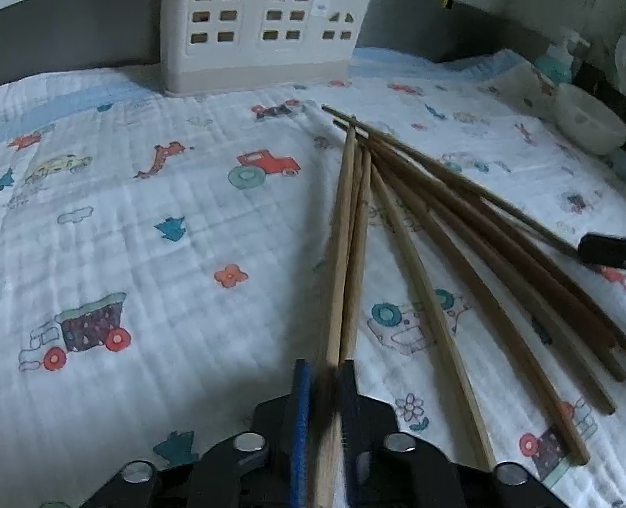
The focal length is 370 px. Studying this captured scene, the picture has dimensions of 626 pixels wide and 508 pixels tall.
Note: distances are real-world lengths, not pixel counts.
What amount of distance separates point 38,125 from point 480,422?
36.8 centimetres

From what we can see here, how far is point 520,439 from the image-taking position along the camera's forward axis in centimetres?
12.3

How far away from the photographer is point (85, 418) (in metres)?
0.105

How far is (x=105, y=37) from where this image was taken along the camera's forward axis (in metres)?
0.266

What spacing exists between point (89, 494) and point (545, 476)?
179 mm

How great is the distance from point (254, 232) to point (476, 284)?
116 mm

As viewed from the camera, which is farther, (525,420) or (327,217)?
(327,217)

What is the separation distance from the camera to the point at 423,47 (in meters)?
0.482

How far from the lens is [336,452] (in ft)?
0.369

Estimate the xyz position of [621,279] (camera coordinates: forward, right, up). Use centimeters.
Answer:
(21.2, 24.3, -1.5)

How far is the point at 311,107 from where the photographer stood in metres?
0.287

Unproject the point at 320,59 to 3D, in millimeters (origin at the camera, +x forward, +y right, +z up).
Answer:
(319, 5, 190)

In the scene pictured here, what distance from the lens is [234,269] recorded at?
0.163 meters

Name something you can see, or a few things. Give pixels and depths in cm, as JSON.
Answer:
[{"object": "cream utensil holder", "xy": [264, 15], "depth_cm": 25.5}, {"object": "white cartoon-print cloth", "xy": [86, 252], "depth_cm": 15.5}]

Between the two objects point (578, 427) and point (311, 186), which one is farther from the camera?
point (311, 186)

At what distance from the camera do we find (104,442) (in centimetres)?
10.1

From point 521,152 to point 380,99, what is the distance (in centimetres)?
15.3

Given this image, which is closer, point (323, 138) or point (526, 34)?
point (323, 138)
